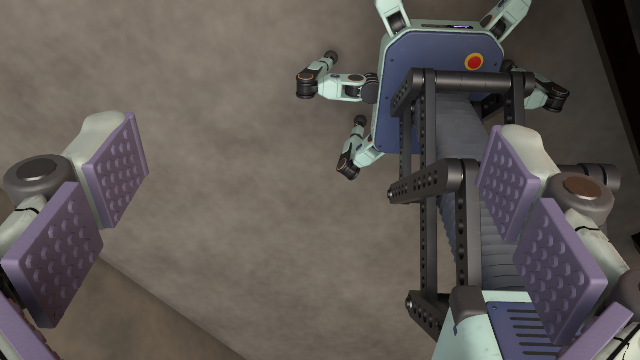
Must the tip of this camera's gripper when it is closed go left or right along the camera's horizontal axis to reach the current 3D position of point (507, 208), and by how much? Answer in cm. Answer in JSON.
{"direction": "right", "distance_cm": 5.3}

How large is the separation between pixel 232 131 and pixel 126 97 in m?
0.383

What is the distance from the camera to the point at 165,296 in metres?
2.236

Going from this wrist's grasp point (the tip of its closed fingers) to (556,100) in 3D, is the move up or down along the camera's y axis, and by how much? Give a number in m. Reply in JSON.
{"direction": "up", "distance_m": 0.216}

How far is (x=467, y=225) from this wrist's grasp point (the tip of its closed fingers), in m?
0.550

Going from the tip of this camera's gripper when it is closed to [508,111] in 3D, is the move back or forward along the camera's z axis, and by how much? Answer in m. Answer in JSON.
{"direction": "forward", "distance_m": 0.802}

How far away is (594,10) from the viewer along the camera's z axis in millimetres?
1125

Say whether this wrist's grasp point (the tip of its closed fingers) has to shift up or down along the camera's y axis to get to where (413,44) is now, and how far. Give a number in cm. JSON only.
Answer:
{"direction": "up", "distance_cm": 33.5}

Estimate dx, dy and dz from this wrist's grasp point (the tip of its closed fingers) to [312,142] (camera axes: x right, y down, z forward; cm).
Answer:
(-2.6, -13.1, 152.4)

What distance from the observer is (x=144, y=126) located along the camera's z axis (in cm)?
163.2

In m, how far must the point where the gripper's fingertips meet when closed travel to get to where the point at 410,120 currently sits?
1.045

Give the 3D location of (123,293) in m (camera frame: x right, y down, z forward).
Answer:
(-0.924, 0.534, 2.084)

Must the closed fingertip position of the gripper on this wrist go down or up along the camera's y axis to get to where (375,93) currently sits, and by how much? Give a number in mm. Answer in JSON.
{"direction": "up", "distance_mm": 232}

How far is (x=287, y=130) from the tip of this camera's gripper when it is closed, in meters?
1.508

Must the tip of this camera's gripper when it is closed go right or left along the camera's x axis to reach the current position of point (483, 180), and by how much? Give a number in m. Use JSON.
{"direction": "right", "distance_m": 0.053}

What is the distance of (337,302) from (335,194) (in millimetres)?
707

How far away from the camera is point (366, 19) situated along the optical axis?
1.384m

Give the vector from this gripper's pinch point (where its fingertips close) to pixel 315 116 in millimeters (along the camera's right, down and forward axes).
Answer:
(-14, -218, 1456)

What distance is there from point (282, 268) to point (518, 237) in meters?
2.025

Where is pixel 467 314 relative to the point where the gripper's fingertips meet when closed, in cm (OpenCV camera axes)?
(17.8, 17.1, 39.0)
